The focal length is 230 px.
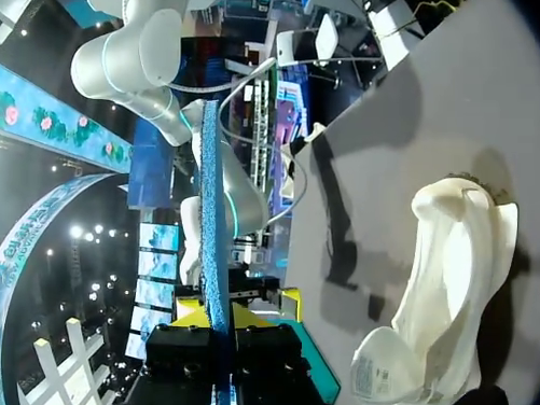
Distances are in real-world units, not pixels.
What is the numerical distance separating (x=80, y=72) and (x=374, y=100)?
0.521 m

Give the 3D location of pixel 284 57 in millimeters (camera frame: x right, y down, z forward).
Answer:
(146, -1078, 1454)

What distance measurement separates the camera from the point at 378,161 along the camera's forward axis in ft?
1.257

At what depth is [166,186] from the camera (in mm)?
2215

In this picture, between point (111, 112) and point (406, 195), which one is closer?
point (406, 195)

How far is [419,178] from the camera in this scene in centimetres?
27.5

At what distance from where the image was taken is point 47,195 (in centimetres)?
300.5

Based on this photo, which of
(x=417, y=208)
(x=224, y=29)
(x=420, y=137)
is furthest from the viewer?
(x=224, y=29)

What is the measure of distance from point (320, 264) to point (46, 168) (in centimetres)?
522.2

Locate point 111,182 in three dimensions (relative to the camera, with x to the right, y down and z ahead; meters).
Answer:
(-4.105, -0.613, 4.936)

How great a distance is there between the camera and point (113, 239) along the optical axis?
16.491 feet

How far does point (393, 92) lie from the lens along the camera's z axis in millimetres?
322

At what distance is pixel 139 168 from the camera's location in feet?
6.980

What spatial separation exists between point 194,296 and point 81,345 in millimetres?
5559

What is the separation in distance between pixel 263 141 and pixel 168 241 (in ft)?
15.206

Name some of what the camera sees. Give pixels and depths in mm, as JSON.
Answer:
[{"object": "insole", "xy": [211, 211], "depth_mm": 89}]

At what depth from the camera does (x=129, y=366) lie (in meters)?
4.640

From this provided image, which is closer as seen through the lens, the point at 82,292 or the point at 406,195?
the point at 406,195
